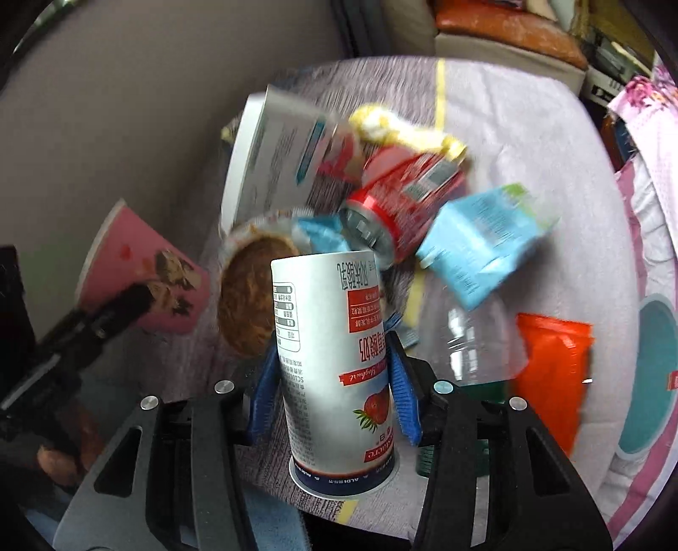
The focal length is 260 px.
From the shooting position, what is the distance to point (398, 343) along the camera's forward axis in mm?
107

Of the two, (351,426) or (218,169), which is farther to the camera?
(218,169)

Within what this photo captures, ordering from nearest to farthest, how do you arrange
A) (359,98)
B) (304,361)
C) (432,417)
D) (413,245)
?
(432,417) → (304,361) → (413,245) → (359,98)

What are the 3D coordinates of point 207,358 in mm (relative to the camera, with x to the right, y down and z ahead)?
(-133, 89, 241)

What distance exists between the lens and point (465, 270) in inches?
4.70

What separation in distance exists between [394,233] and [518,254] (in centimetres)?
7.4

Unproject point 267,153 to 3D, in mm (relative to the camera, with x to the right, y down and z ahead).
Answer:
(-52, -93, 182)

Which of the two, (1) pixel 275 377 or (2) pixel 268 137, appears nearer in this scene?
(1) pixel 275 377

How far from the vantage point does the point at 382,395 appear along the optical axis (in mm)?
97

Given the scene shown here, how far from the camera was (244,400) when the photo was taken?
75 millimetres

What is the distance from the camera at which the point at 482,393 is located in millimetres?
111

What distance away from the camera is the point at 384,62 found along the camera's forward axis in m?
0.323

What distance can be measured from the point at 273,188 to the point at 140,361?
0.298 metres

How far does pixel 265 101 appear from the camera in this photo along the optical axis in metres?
0.158

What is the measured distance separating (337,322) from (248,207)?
0.161 metres

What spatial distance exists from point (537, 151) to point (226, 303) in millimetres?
372

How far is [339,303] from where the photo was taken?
3.52 inches

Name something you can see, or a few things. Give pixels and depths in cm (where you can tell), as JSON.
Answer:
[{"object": "crumpled yellow wrapper", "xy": [407, 131], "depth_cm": 22.1}, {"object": "orange pouch", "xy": [551, 369]}, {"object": "red can", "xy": [403, 198], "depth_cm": 16.4}, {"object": "light blue packet", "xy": [483, 241], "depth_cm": 11.0}, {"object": "tall white paper yogurt cup", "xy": [335, 360], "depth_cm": 8.8}]
